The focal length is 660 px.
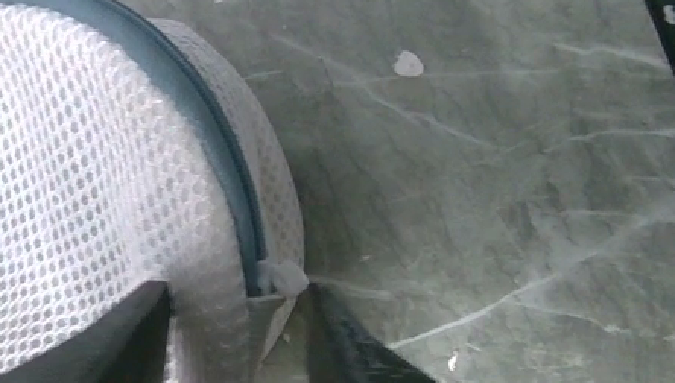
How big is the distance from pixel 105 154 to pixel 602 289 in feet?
0.50

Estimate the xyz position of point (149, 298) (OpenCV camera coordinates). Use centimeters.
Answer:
(-3.7, 2.1, 12.6)

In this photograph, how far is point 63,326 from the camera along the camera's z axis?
0.16 meters

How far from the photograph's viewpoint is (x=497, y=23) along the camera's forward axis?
0.23 metres

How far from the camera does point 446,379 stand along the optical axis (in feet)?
0.73

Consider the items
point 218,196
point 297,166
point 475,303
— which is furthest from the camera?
point 297,166

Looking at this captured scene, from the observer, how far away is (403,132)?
0.770 ft

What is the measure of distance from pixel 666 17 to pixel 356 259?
0.12 meters

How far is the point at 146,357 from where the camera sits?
11.6 centimetres

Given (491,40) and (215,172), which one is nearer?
(215,172)

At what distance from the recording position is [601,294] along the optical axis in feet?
0.69

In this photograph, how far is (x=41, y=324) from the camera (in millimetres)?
164

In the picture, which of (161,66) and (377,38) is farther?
(377,38)

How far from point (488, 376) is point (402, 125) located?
0.09 metres

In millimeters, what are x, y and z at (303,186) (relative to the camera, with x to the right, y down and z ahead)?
(-13, -2, 247)

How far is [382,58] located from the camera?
23.9cm

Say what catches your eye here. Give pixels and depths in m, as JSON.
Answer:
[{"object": "laundry bag", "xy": [25, 180], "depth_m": 0.159}]

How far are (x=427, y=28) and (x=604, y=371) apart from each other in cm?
12.5
